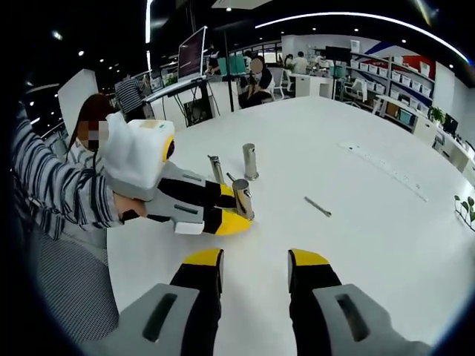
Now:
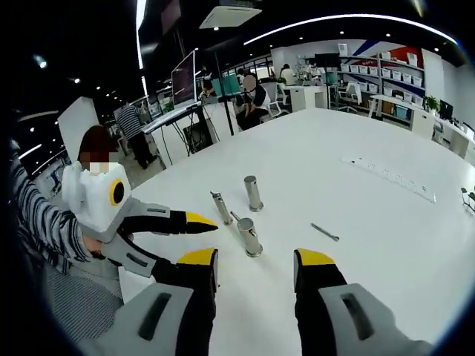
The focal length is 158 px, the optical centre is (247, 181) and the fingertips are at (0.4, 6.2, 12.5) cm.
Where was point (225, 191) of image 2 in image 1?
[222, 159]
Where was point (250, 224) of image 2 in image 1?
[245, 185]
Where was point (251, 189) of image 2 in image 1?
[249, 157]
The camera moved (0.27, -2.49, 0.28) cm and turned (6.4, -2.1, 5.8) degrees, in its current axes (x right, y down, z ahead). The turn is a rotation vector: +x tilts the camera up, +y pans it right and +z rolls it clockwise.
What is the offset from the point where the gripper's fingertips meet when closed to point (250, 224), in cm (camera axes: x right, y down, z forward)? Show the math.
Same point in image 1: (245, 185)
Lens distortion: too large to triangulate
Estimated depth ≈ 17.6 cm
Right of the camera = (x - centre x) × depth / focal length = (250 - 247) × 17.6 / 158 = 0.3 cm
Down from the camera = (y - centre y) × depth / focal length = (224 - 181) × 17.6 / 158 = 4.8 cm
From the fingertips = (right, down, depth) - fingertips = (0.3, 4.8, 17.6) - (0.4, 6.2, 12.5) = (-0.1, -1.4, 5.1) cm
Between the fingers? no
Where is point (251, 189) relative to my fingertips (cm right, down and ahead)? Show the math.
Same point in image 1: (249, 157)
Lens distortion: small
With the camera's turn undone = (249, 157) rotated by (-6.4, 2.1, -5.8) degrees = (253, 174)
Shift in y = 174 - 189 = -15 px
Pixels from centre = 174 - 181 = -7 px
Depth = (focal length × move down - pixels from centre × move ahead) / shift = (158 × (-2.49) - (-7) × 0.28) / (-15) = (-393.42 - (-1.96)) / (-15) = -391.46 / (-15) = 26.1 cm
Right of the camera = (x - centre x) × depth / focal length = (251 - 247) × 26.1 / 158 = 0.7 cm
Down from the camera = (y - centre y) × depth / focal length = (189 - 181) × 26.1 / 158 = 1.3 cm
From the fingertips = (right, down, depth) - fingertips = (0.7, 1.3, 26.1) - (0.4, 6.2, 12.5) = (0.3, -4.9, 13.6) cm
Between the fingers? no
